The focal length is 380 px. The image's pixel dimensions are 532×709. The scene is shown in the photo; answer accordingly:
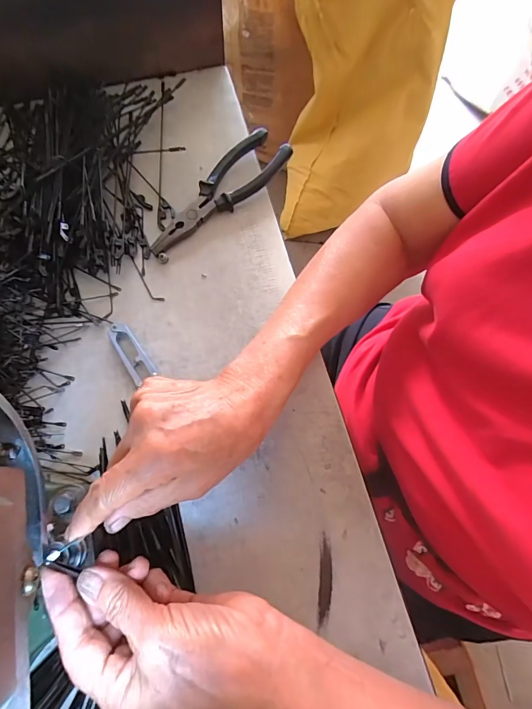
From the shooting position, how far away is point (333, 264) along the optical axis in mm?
302

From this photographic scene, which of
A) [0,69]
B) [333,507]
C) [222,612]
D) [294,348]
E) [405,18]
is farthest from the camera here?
[405,18]

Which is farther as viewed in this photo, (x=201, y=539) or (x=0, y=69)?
(x=0, y=69)

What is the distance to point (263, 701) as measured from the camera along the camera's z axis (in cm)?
18.3

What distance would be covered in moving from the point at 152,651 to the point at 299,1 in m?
1.077

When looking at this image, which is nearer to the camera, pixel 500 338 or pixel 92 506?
pixel 92 506

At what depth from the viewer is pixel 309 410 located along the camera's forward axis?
0.328 meters

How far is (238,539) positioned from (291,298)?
18.9 cm

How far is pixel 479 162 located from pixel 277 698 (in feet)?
1.044

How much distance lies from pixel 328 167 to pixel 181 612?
1.082 m

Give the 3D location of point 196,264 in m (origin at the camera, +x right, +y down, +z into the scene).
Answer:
(-0.070, -0.089, 0.363)

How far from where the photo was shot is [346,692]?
203 mm

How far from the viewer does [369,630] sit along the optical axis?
280 mm

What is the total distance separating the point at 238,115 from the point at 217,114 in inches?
0.98

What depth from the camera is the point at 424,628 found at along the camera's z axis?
41.6cm

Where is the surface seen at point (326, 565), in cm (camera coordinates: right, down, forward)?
(4.2, 15.5, 29.1)

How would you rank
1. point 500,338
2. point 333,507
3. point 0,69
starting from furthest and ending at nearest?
point 0,69 → point 333,507 → point 500,338

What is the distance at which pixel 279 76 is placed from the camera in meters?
0.997

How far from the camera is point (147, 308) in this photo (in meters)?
0.349

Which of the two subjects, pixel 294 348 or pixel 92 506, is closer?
pixel 92 506

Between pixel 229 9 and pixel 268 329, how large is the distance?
0.948 metres

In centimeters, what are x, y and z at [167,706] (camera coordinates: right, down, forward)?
(-4.7, 16.6, 18.2)

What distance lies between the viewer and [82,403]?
315 millimetres
